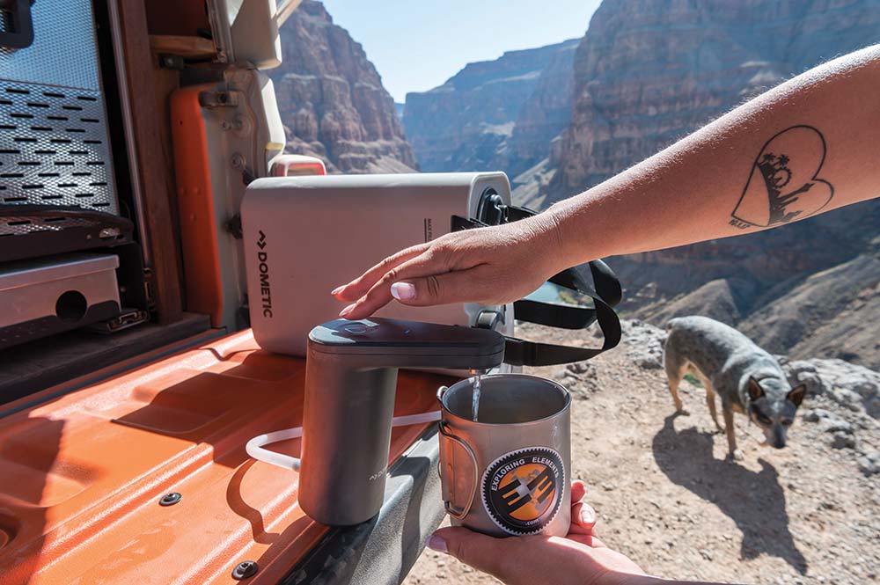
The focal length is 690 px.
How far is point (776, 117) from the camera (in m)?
0.555
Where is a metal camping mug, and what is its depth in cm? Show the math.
Location: (506, 455)
Endpoints: (497, 374), (517, 534)
Size in the image = √((517 − 497)² + (534 − 374)²) = 161 px
Physical size ≈ 11.2 cm
Distance from the camera = focal length × physical size ÷ size in the image = 690 × 11.2 ÷ 161 = 48.0 cm
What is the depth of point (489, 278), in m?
0.524
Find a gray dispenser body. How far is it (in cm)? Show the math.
Location: (368, 405)
Endpoints: (301, 505), (422, 324)
Size in the image = √((422 − 301)² + (505 − 324)²) = 218 px
Physical size ≈ 15.9 cm
Distance from the camera = focal length × physical size ÷ size in the image = 690 × 15.9 ÷ 218 = 50.3 cm
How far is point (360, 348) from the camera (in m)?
0.480
